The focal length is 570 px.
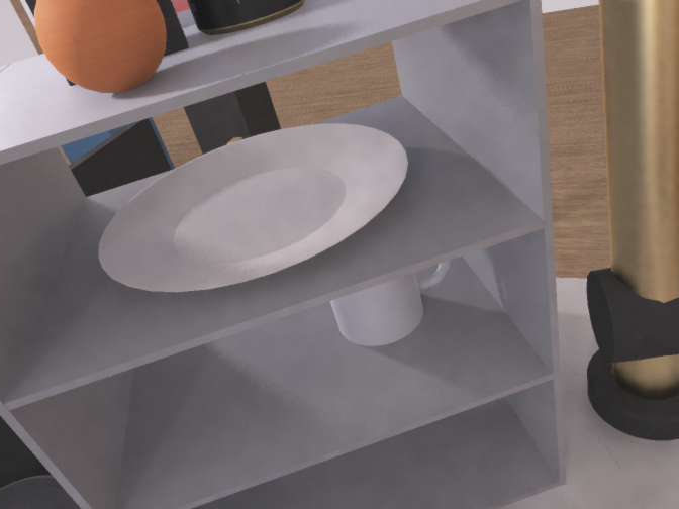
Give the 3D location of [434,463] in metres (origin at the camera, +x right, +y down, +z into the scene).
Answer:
(0.100, 0.218, 0.595)

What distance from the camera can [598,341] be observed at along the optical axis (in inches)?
22.36

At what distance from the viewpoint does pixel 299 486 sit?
61.4 centimetres

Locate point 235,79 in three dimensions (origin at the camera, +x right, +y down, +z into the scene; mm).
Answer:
(-54, -91, 296)

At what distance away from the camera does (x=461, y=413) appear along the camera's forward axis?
63.8 cm

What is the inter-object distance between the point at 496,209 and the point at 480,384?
0.15 metres

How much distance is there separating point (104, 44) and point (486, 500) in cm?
50.2

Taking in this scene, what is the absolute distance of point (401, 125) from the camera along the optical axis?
0.58 m

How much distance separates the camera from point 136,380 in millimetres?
591

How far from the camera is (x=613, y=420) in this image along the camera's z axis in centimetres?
57.3

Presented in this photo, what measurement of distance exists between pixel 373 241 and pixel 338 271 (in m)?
0.04

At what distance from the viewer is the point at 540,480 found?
0.55m

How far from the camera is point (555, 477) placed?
0.55 metres

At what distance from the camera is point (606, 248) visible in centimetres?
184.3

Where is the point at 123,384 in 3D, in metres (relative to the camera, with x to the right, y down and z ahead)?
(-0.212, 0.128, 0.566)

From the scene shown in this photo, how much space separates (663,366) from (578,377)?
0.408ft

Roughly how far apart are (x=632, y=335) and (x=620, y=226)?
9.8cm
